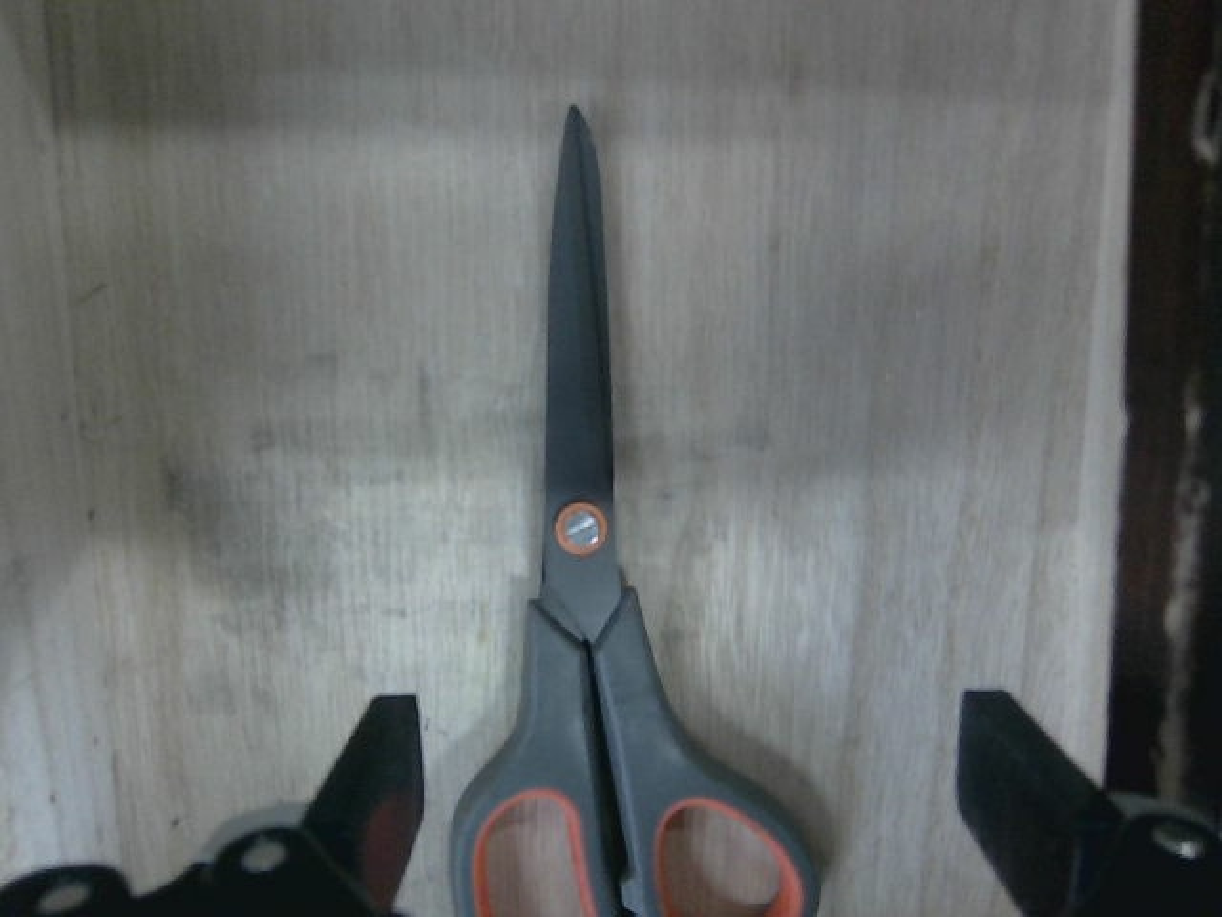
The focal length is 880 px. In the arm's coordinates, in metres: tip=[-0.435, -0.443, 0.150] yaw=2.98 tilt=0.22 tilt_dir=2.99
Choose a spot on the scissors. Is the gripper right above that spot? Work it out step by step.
Scissors: at (600, 746)
Where the gripper would land: (649, 725)
Gap right in the picture: about -0.009 m
Gap up in the picture: about -0.006 m
Picture right, in the arm's axes = (cos(yaw), sin(yaw)) = (cos(2.98), sin(2.98)) = (-0.987, 0.161)
Picture up, in the arm's axes = (-sin(yaw), cos(yaw)) = (-0.161, -0.987)
Move = gap right * picture right + gap up * picture up = -0.009 * (-0.987, 0.161) + (-0.006) * (-0.161, -0.987) = (0.010, 0.004) m
Goal = tip + move = (-0.435, -0.443) + (0.010, 0.004) = (-0.425, -0.439) m
Length of the move = sqrt(0.010^2 + 0.004^2) = 0.011 m
Lined up (within 0.02 m)? 0.011 < 0.02, so yes
